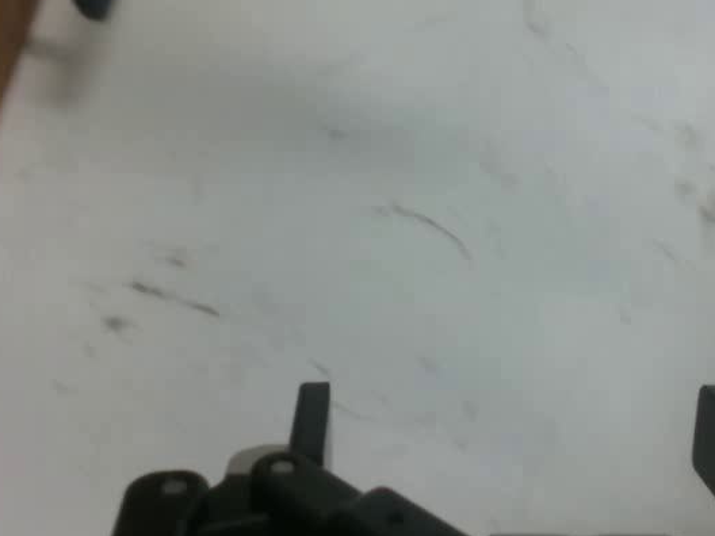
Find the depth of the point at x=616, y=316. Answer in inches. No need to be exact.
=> 17in, roughly.
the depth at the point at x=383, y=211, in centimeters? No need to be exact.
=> Around 43cm.
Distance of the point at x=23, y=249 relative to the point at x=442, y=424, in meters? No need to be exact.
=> Best guess: 0.23m.
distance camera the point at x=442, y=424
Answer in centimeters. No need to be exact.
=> It's 42cm away.
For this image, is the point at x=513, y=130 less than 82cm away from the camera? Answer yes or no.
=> Yes.
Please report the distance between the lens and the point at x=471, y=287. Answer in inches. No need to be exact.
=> Approximately 17in.
